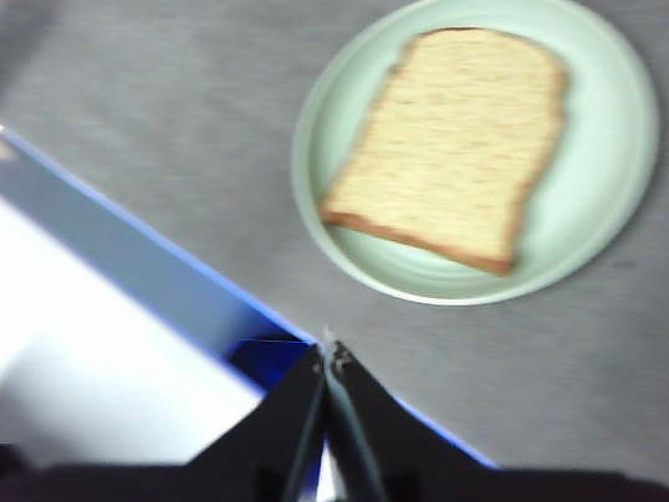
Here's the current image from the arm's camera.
camera range to the plate at (x=611, y=139): 31 cm
depth difference (the spot at pixel (x=328, y=4) farther than the spot at pixel (x=292, y=434)): 32 cm
the spot at pixel (x=168, y=232) vs the spot at pixel (x=352, y=349) farther: the spot at pixel (x=168, y=232)
Distance (the plate at (x=611, y=139), the bread at (x=454, y=142)): 8 cm
line length the spot at pixel (x=352, y=349) to the spot at pixel (x=331, y=224): 8 cm
viewer distance to the bread at (x=454, y=142): 33 cm
more distant: the spot at pixel (x=331, y=224) or the spot at pixel (x=19, y=103): the spot at pixel (x=19, y=103)
